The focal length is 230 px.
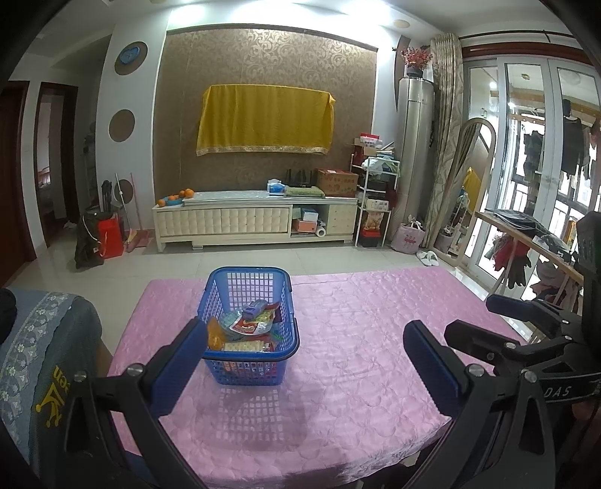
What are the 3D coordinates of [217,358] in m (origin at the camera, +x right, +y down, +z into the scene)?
(-0.128, 0.155, 0.296)

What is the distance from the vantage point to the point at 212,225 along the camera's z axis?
5.598 feet

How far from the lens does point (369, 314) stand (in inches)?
24.00

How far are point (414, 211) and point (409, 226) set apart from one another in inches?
7.98

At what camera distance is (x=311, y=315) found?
59.2 centimetres

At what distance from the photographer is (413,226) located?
6.547ft

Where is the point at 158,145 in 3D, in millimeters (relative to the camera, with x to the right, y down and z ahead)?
(-1307, -953, 1588)

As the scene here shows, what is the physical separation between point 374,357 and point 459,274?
1811 mm

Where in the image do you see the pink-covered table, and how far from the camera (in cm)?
(375, 338), 52.5 cm

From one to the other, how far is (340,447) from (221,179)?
2.061 metres

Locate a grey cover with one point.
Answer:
(46, 338)

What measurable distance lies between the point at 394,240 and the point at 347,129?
3.774 feet

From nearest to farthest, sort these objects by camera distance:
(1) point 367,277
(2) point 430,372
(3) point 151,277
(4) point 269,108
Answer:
(2) point 430,372 < (1) point 367,277 < (3) point 151,277 < (4) point 269,108

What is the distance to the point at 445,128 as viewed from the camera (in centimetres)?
164.1

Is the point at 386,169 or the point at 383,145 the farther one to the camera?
the point at 383,145

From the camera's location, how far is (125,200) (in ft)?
5.375

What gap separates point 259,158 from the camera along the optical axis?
6.231 ft

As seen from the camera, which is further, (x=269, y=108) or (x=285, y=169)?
(x=285, y=169)

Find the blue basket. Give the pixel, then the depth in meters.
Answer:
(251, 327), 0.444 meters

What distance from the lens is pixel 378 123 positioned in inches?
77.74
